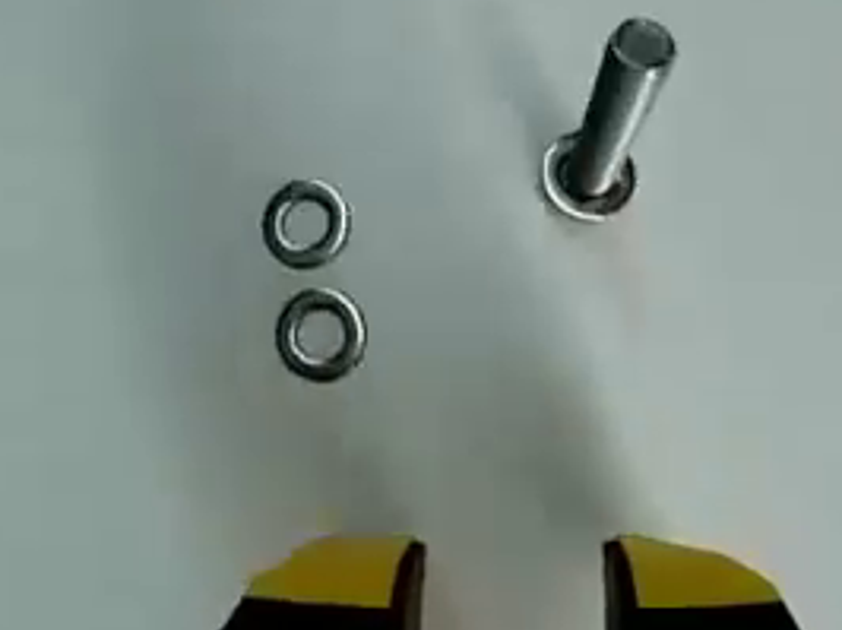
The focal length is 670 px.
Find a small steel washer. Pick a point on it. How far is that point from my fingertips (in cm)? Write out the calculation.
Where the fingertips would meet: pixel (540, 523), depth ≈ 12.8 cm
Small steel washer: pixel (333, 302), depth ≈ 13.9 cm
Forward = object depth - fingertip depth = 13.9 - 12.8 = 1.1 cm
Right of the fingertips ≈ -4.3 cm
Down from the fingertips ≈ -4.4 cm
Straight-line distance = sqrt(forward^2 + right^2 + down^2) = sqrt(1.1^2 + (-4.3)^2 + (-4.4)^2) = 6.2 cm
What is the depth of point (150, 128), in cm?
14.9
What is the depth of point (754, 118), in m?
0.149
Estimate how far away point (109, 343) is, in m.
0.137
